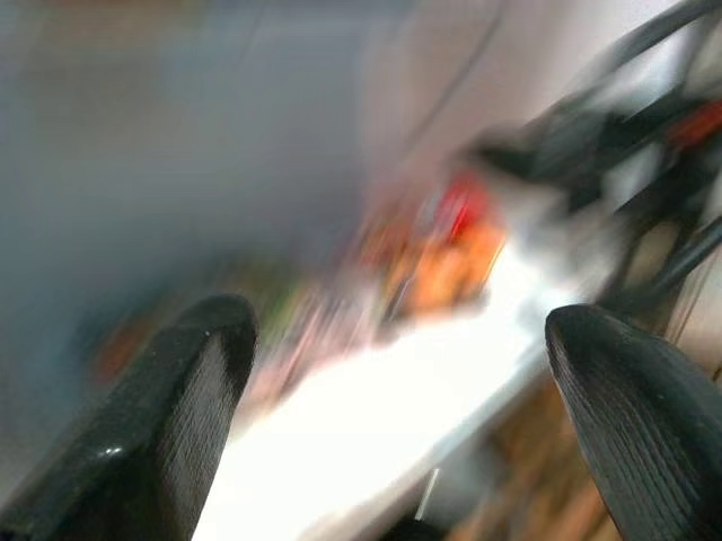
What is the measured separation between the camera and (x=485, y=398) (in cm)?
25.7

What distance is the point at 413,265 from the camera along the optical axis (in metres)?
0.291

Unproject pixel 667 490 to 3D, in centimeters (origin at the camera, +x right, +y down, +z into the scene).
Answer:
(4.2, 3.0, 6.3)

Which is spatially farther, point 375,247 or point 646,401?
point 375,247

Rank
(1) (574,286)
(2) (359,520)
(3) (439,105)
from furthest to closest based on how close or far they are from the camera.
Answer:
(3) (439,105) > (1) (574,286) > (2) (359,520)

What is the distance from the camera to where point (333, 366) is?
262 mm

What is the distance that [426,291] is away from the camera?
29.2cm

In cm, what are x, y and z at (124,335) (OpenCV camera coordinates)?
(-14.4, 3.8, 27.7)

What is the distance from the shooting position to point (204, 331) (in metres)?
0.076

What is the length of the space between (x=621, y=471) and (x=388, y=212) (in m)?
0.285

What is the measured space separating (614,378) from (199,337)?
0.223ft

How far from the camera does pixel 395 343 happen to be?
0.912 feet

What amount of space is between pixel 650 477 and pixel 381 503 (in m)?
0.175

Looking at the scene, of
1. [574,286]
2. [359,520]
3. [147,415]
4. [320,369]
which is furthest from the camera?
[574,286]

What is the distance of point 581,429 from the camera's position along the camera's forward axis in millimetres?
87

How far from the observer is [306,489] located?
20.4 cm

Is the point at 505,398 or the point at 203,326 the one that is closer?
the point at 203,326

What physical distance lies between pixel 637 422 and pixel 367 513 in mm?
174

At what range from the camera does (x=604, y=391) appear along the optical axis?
0.078 meters

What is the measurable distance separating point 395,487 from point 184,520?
0.171 m

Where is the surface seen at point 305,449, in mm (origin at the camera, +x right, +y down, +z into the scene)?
(-28, 85, 220)

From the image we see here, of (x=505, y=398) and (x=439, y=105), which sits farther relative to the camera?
(x=439, y=105)

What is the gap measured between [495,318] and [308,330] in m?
0.123
